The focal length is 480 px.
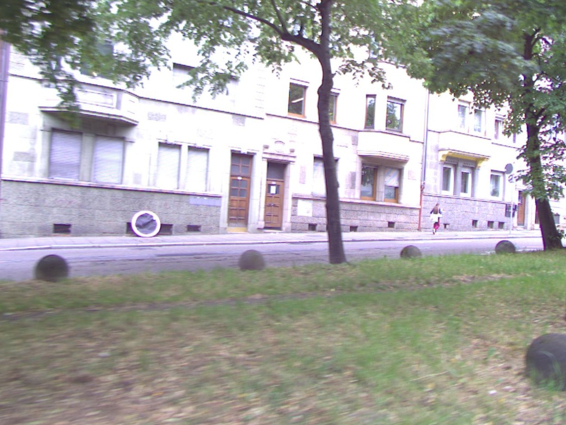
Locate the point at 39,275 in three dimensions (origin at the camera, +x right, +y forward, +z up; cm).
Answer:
(-349, 686, -87)

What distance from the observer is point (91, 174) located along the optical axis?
16902mm

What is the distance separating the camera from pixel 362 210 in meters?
23.1

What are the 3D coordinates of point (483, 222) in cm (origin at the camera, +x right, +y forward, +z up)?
(1149, 2766, -53)

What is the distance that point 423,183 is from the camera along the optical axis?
2515cm

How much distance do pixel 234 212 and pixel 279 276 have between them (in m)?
12.8

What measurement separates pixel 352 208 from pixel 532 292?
1609cm

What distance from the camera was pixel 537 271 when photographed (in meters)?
8.19

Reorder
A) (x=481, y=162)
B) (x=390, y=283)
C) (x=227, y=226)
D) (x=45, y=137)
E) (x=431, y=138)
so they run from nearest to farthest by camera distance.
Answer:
(x=390, y=283) → (x=45, y=137) → (x=227, y=226) → (x=431, y=138) → (x=481, y=162)

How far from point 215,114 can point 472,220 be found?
1646 cm

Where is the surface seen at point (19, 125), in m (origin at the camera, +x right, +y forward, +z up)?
(-8.65, 15.51, 2.75)

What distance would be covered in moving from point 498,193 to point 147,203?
21.0 m

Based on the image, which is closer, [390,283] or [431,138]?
[390,283]

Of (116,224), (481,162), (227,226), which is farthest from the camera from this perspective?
(481,162)

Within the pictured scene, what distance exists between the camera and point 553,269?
26.9 ft

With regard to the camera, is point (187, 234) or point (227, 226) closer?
point (187, 234)

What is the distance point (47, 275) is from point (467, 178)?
81.1 ft

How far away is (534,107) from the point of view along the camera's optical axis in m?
11.9

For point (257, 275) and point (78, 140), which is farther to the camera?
point (78, 140)

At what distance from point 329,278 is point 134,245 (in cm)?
919

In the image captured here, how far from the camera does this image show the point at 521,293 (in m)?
6.50

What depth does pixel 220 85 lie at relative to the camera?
46.0ft

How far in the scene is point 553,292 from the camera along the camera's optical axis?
6605 mm
